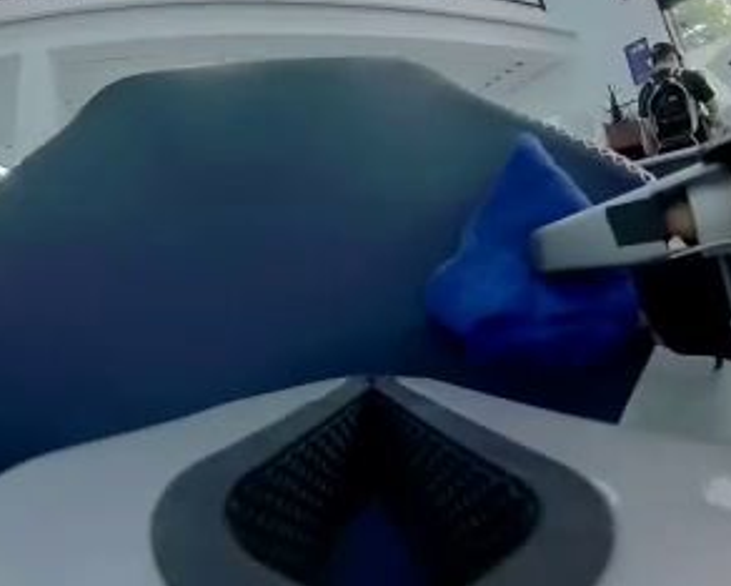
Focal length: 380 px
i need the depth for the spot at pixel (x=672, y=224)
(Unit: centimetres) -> Roughly 12.7 centimetres.
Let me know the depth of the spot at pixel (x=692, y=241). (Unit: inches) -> Roughly 4.9 inches.
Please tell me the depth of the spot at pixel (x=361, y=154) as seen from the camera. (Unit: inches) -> Roughly 8.8 inches.
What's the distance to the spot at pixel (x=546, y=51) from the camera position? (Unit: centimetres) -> Roughly 327.4 centimetres.
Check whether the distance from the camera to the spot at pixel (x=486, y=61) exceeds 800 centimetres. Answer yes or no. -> No.
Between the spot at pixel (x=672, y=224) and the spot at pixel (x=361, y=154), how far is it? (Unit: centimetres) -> Roughly 17.2 centimetres.
